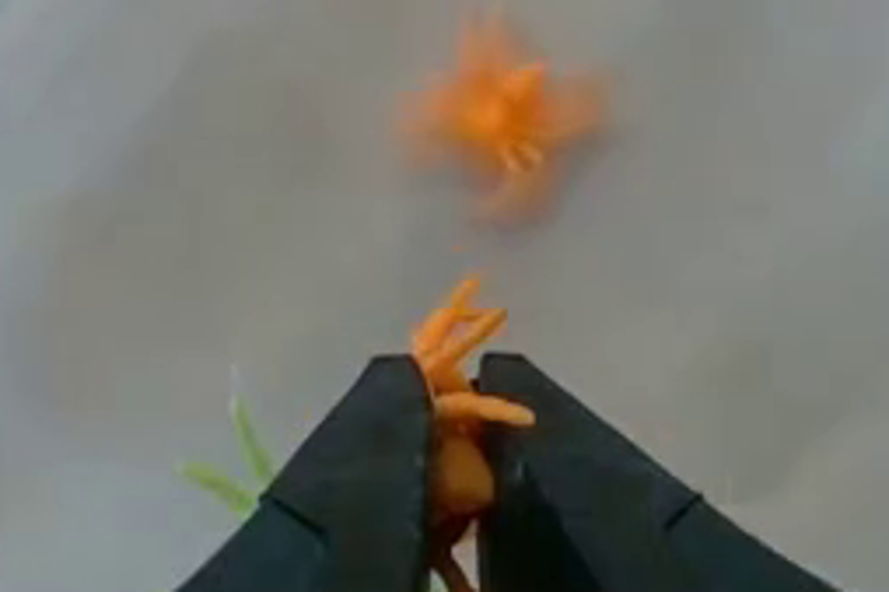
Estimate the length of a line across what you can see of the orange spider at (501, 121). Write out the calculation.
True size ≈ 2.2 cm
Edges: (442, 81), (552, 156)
Apparent size = √((552 − 442)² + (156 − 81)²) = 133 px
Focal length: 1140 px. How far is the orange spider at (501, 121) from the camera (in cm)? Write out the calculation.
Distance = focal length × true size ÷ apparent size = 1140 × 2.2 ÷ 133 = 18.9 cm
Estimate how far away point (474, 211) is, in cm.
18.5
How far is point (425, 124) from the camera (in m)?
0.185
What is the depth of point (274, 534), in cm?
7.0
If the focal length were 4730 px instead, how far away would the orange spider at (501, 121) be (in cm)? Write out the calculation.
Distance = focal length × true size ÷ apparent size = 4730 × 2.2 ÷ 133 = 78.2 cm
